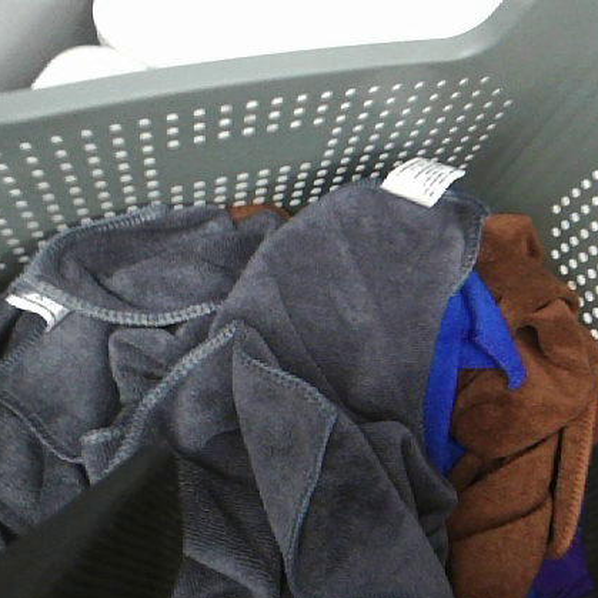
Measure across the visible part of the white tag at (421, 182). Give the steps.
Real size: about 2.2 cm
Opposite edges: (414, 201), (430, 160)
Size in the image = sqrt((430 - 414)^2 + (201 - 160)^2) = 44 px
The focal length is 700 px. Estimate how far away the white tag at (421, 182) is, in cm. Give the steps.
Distance = focal length * real size / size in the image = 700 * 2.2 / 44 = 35.0 cm
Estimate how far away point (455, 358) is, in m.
0.347
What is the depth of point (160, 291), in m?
0.324
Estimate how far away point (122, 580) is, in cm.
9.6
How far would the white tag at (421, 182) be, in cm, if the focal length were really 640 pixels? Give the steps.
Distance = focal length * real size / size in the image = 640 * 2.2 / 44 = 32.0 cm
